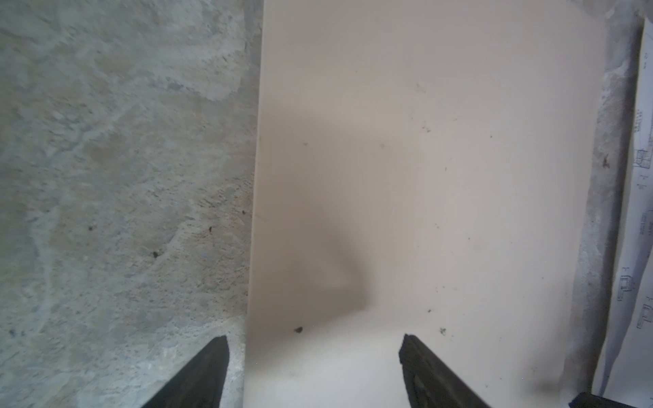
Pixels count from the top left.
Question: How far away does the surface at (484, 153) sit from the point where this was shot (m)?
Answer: 0.131

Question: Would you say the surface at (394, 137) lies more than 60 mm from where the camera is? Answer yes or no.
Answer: Yes

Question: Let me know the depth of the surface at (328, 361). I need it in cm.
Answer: 12.0

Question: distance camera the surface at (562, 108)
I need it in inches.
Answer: 5.9

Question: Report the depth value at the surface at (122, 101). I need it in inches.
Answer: 3.6

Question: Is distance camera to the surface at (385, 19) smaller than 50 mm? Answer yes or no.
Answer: No

